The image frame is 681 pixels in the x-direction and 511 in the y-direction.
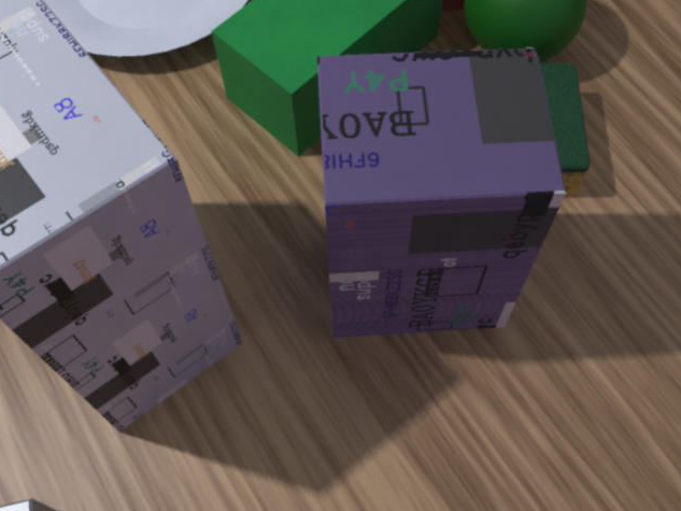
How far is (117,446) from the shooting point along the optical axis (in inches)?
14.92

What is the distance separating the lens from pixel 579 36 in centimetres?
48.2

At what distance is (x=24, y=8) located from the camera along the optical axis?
27.8 cm

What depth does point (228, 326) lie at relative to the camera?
0.373 m

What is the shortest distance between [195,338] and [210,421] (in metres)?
0.048

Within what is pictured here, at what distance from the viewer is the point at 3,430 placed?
383 mm

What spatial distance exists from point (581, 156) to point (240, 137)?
0.603 ft

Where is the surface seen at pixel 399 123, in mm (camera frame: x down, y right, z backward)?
(-48, 22, -296)

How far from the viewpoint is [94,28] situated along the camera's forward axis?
1.560ft

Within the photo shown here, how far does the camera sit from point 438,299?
0.364 m

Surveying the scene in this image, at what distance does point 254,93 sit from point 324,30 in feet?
0.162

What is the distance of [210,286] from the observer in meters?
0.331

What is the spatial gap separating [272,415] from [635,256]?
203 millimetres

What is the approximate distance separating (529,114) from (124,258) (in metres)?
0.153

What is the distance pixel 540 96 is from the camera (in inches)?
11.82

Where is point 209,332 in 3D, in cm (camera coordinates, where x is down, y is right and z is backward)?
(3.4, -5.8, -36.4)

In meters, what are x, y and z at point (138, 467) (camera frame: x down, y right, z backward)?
(0.096, -0.092, -0.375)
